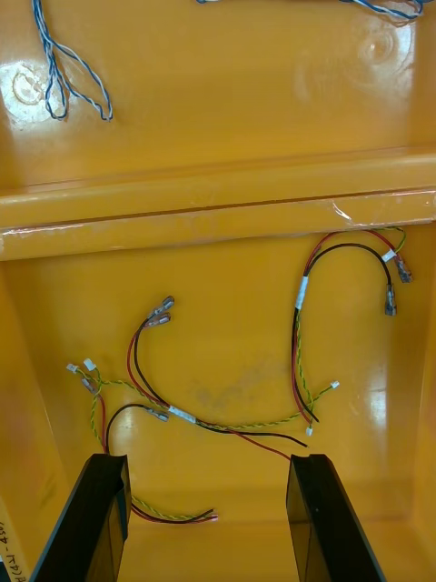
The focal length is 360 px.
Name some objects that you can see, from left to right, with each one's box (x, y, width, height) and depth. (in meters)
- yellow plastic bin: [0, 0, 436, 582], 0.220 m
- blue white twisted wire: [32, 0, 82, 121], 0.212 m

